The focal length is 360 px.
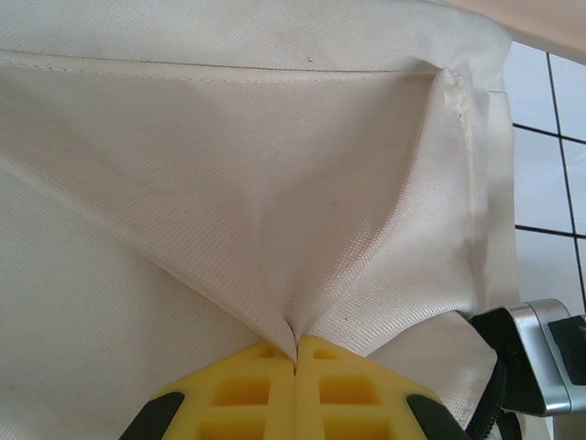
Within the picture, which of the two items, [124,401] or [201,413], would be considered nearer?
[201,413]

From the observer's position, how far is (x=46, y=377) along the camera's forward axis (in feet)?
0.348

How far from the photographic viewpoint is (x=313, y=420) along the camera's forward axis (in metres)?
0.057

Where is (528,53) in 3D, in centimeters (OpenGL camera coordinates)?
(24.4, 17.3, -36.8)

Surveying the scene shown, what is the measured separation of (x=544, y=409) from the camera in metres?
0.134

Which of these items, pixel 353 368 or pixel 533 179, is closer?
pixel 353 368

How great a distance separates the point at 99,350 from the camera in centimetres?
11.1

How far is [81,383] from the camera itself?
10.8 cm

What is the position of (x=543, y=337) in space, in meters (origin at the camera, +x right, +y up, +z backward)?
(0.097, -0.045, -0.138)

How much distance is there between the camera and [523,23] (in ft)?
1.219

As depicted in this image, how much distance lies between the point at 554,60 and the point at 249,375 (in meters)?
0.463

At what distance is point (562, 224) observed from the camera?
0.327 meters

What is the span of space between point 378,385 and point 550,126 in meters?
0.391

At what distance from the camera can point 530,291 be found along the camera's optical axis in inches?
11.73

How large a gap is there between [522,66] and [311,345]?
40.2 centimetres

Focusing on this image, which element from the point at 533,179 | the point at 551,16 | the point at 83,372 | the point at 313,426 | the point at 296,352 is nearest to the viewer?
the point at 313,426

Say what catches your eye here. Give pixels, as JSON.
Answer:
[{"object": "cream fabric", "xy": [229, 183]}]
